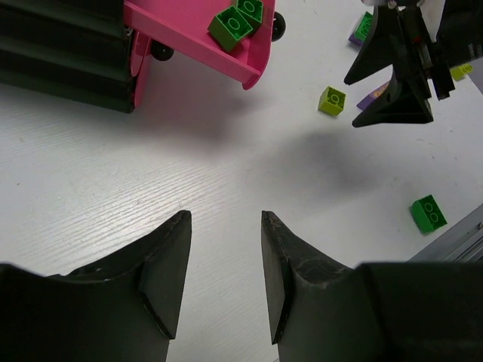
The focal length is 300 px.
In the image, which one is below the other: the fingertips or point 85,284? point 85,284
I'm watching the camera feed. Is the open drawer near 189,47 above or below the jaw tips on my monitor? above
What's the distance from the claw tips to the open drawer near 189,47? 18cm
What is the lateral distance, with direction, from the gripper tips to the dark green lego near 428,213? right by 29cm
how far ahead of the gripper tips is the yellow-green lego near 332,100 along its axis 30cm
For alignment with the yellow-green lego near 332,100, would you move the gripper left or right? right
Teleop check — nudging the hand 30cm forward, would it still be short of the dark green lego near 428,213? nope
